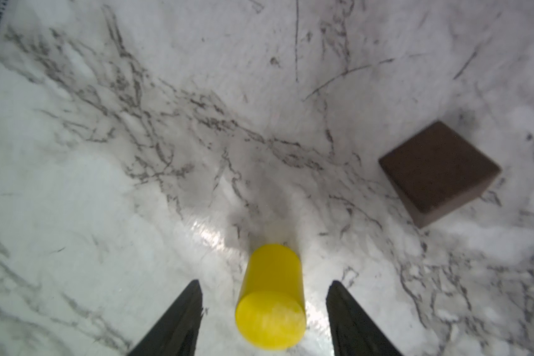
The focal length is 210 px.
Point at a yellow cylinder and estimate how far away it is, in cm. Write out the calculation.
Pixel: (270, 309)
Opposite edges: (238, 300), (303, 294)
Size in pixels = √((303 - 238)² + (300 - 294)²) = 65 px
True size ≈ 2.7 cm
Depth = focal length × true size / size in pixels = 210 × 2.7 / 65 = 8.7 cm
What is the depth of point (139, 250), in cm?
12.3
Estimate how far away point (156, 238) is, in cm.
12.0
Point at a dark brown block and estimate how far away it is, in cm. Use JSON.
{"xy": [439, 173], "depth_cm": 8.3}
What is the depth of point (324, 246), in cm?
11.0
